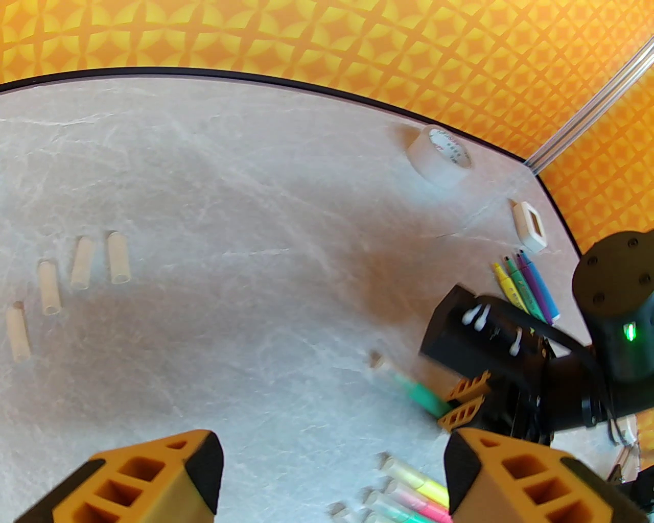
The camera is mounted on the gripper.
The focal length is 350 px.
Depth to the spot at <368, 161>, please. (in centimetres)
40.0
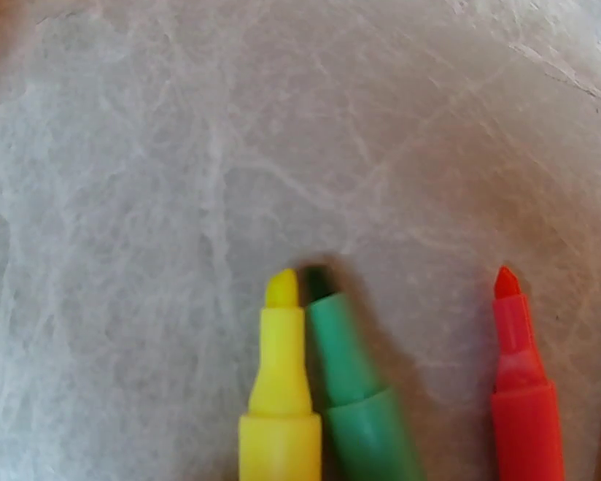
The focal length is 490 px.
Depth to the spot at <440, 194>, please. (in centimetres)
11.0
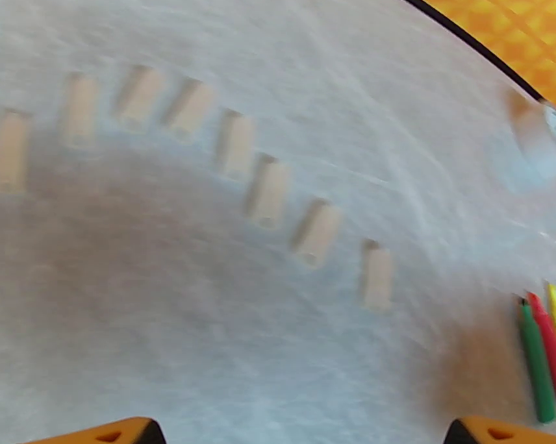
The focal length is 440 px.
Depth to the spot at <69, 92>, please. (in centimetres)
20.4
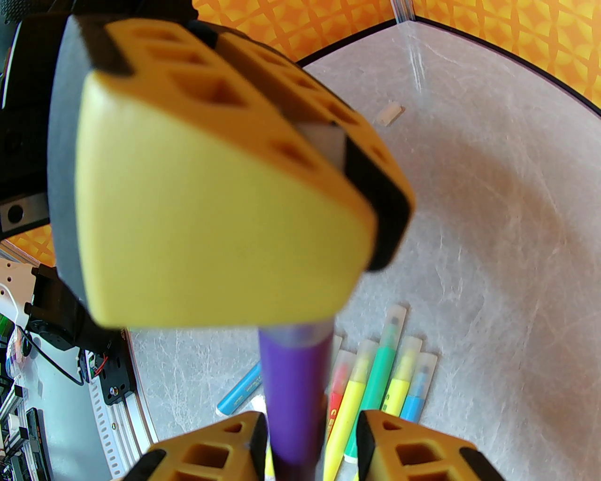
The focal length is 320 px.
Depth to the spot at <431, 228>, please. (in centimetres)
28.1
